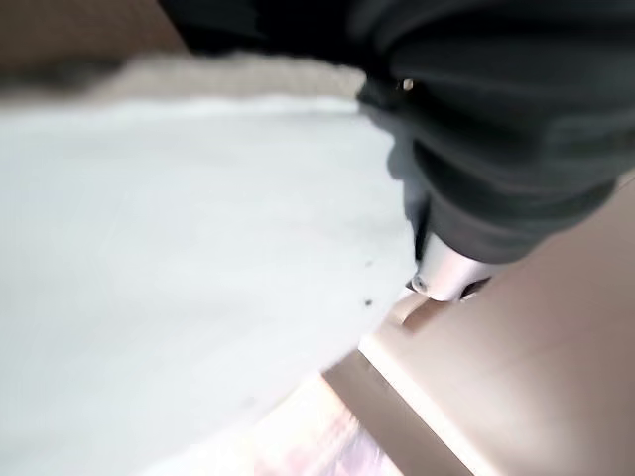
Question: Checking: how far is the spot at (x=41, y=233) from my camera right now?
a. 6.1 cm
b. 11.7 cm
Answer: a

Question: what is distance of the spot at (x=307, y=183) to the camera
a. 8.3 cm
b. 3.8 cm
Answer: a

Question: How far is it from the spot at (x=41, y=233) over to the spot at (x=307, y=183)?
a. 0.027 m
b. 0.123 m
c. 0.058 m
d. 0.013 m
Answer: c

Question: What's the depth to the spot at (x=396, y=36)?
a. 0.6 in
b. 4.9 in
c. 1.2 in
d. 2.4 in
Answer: d

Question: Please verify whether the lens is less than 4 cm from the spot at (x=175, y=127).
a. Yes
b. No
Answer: b

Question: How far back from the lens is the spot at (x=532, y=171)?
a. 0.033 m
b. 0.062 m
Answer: b

